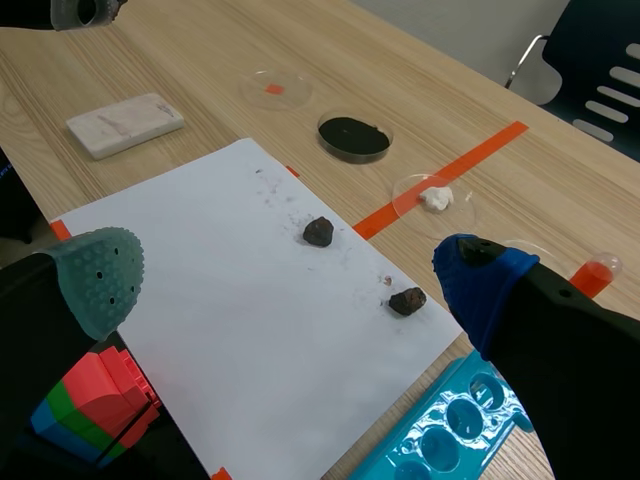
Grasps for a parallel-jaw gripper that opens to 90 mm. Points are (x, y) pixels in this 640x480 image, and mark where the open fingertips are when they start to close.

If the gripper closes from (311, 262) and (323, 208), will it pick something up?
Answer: Yes

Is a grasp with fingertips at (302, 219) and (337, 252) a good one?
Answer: Yes

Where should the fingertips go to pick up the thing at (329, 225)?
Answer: [[292, 229], [343, 238]]

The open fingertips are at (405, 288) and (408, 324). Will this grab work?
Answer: Yes

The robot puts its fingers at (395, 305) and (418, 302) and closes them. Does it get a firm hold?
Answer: No

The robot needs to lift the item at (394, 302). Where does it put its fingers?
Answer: [[403, 285], [410, 327]]

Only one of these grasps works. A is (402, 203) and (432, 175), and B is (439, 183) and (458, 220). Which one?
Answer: B

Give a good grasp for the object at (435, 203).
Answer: [[416, 218], [457, 185]]

